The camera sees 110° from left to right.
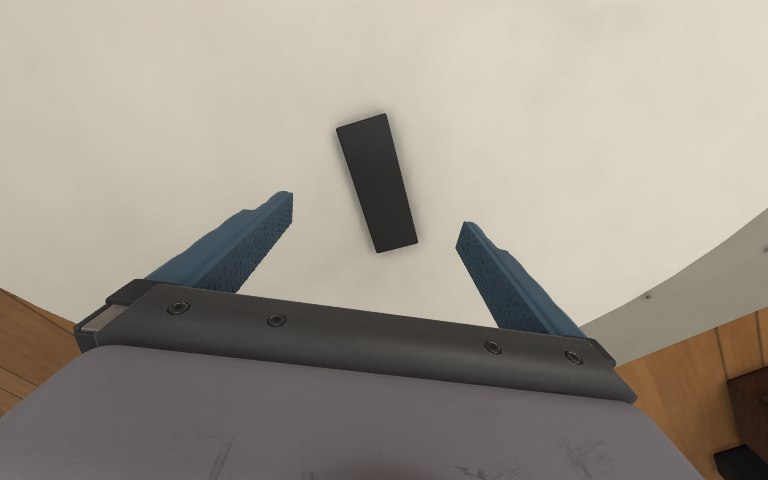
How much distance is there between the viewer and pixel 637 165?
11.18 inches

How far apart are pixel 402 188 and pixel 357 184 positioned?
0.153ft

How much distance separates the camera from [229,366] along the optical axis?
0.182 ft

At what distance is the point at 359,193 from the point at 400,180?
0.146 feet

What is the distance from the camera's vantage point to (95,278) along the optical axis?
13.24 inches

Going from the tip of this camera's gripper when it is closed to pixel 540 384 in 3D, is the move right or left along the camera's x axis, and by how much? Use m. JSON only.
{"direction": "right", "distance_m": 0.043}

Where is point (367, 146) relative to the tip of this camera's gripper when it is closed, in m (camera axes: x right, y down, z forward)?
(-0.011, -0.076, 0.054)

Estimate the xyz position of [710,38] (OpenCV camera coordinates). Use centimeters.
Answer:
(28.7, -17.7, 23.7)

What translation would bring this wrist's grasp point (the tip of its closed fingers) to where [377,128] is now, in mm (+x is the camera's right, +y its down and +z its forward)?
(-2, -91, 47)

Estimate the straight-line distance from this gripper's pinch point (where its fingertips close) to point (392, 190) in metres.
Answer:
0.08

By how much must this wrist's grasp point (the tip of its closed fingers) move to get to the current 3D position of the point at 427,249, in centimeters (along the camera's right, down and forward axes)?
(5.7, 2.6, 11.6)

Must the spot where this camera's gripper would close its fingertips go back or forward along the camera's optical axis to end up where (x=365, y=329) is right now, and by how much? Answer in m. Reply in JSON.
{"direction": "back", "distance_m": 0.136}

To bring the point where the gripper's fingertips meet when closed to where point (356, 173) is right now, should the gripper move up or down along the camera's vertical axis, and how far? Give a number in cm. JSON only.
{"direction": "up", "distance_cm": 5.3}

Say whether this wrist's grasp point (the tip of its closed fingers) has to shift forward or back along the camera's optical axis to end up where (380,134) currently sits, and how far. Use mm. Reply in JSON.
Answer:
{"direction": "forward", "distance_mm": 49}

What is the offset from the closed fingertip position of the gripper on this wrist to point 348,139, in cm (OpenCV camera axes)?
(-2.9, -8.2, 5.1)

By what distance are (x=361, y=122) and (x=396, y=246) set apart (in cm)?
13.4

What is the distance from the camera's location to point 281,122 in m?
0.26

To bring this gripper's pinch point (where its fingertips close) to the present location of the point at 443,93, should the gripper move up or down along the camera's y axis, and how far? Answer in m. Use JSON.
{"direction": "up", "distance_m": 0.123}

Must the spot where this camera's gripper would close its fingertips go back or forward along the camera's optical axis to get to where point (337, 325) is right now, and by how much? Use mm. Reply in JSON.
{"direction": "back", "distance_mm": 136}

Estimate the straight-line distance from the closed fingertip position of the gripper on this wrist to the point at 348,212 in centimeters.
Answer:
10.3
